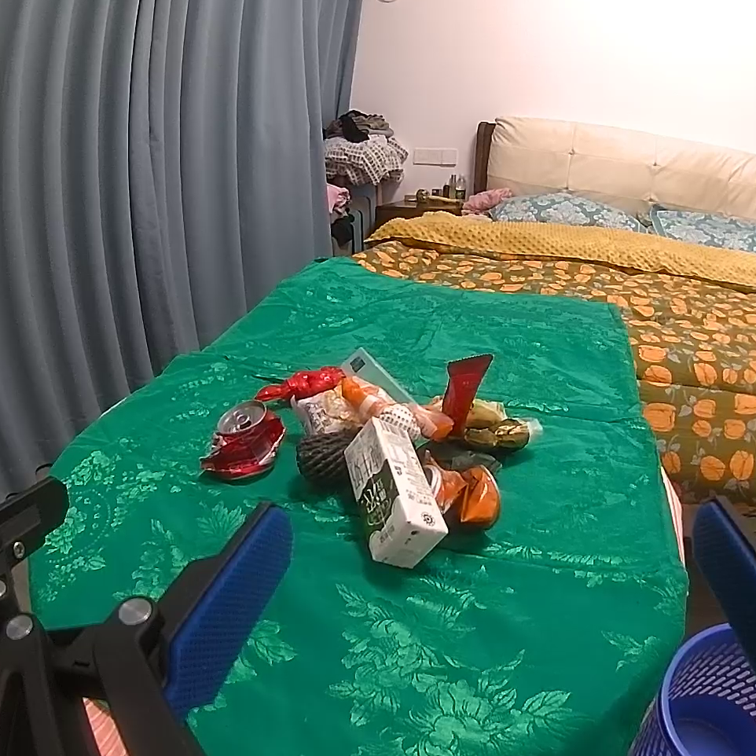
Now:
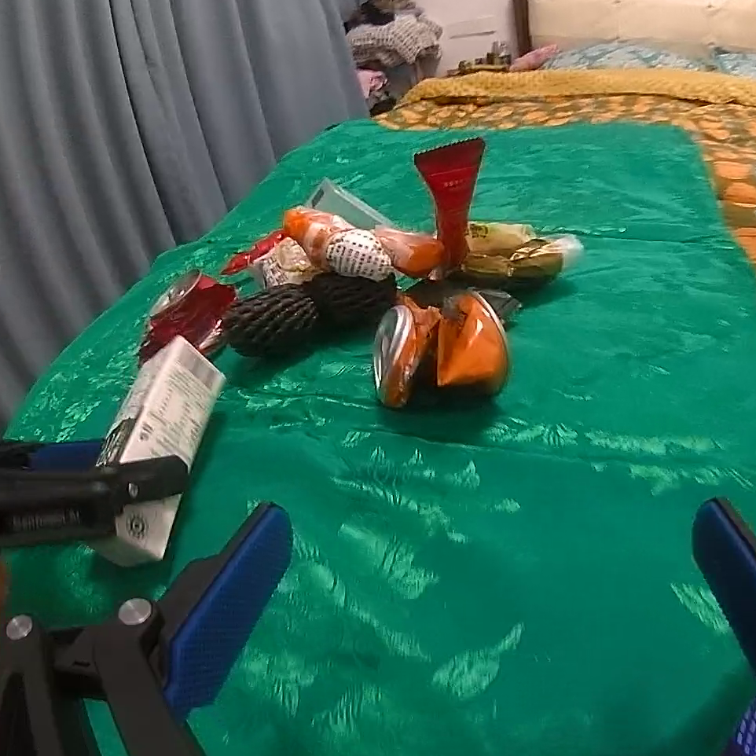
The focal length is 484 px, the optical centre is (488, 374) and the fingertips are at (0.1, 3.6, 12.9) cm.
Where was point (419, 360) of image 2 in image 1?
[449, 505]
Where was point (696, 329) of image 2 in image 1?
[614, 490]
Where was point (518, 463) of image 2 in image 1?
[509, 567]
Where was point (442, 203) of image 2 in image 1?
[459, 394]
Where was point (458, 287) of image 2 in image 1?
[460, 450]
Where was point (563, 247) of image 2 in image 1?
[530, 428]
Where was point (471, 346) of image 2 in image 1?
[481, 501]
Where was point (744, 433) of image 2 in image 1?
[641, 555]
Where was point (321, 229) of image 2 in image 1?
[375, 401]
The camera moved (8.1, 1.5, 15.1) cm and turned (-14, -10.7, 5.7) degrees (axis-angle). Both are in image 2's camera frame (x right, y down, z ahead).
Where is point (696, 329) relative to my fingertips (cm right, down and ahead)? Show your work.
Match in image 1: (614, 490)
Lens distortion: too large to triangulate
Depth by eye ≈ 27.6 cm
Right of the camera ≈ 12.7 cm
Down from the camera ≈ -2.7 cm
From the fingertips = (right, down, depth) - fingertips = (12.7, -2.7, 27.6) - (0.1, 3.6, 12.9) = (12.6, -6.3, 14.7) cm
Between the fingers? no
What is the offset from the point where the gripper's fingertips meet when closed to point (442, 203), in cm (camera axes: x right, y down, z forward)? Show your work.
Match in image 1: (459, 394)
Lens distortion: small
Without the rotation = (459, 394) rotated by (14, 10.7, -5.7) degrees = (547, 272)
Shift in x = 547 - 442 = 105 px
Pixels from centre = 547 - 488 = 59 px
Depth = (focal length · move right - pixels from centre · move ahead) / shift = (484 · 8.1 - 59 · 15.1) / 105 = (3920.4 - 890.9) / 105 = 3029.5 / 105 = 28.9 cm
Right of the camera ≈ -2.9 cm
Down from the camera ≈ -10.7 cm
From the fingertips = (right, down, depth) - fingertips = (-2.9, -10.7, 28.9) - (0.1, 3.6, 12.9) = (-3.0, -14.3, 16.0) cm
Between the fingers? no
